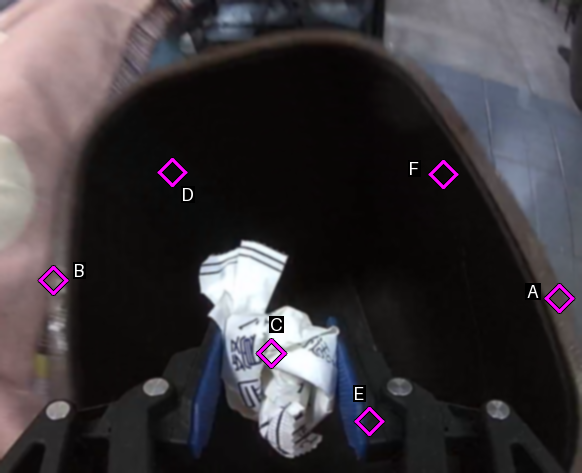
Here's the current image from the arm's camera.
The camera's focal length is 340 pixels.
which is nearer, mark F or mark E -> mark E
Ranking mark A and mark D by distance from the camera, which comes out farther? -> mark D
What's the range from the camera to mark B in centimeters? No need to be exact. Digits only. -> 12
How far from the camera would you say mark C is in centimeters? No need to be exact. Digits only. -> 9
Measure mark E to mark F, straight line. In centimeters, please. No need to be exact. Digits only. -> 13
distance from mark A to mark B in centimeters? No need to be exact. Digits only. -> 22
